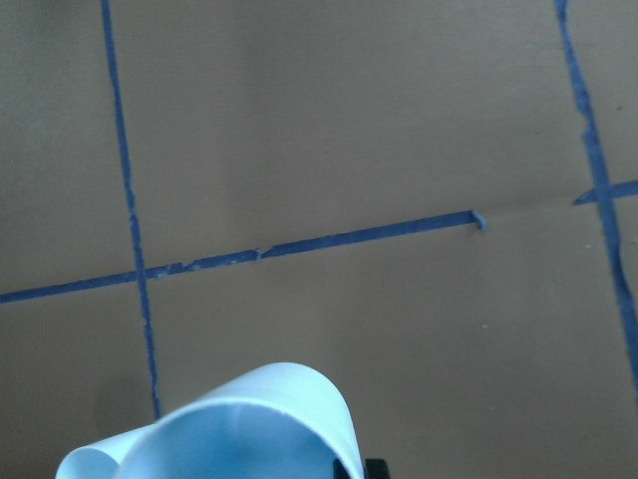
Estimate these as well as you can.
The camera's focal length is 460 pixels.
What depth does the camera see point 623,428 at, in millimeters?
319 mm

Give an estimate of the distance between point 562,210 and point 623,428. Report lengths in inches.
6.2 in

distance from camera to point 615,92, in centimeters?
32.6 cm

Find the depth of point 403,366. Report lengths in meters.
0.366 m

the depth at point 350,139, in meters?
0.384 m

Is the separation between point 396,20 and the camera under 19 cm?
no

